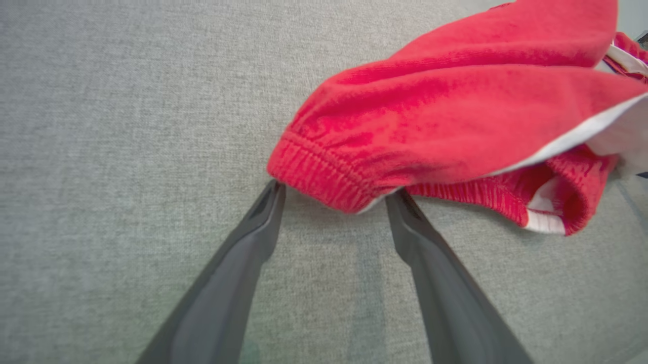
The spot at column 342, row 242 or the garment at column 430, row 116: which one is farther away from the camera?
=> The spot at column 342, row 242 is more distant.
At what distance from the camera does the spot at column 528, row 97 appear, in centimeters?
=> The camera is 8.3 centimeters from the spot at column 528, row 97.
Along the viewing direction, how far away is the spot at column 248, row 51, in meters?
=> 0.142 meters from the camera.
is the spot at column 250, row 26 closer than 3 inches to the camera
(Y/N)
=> N
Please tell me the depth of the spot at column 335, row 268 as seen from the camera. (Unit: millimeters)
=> About 104 millimeters.
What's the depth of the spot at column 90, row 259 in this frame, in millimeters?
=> That's 83 millimeters.
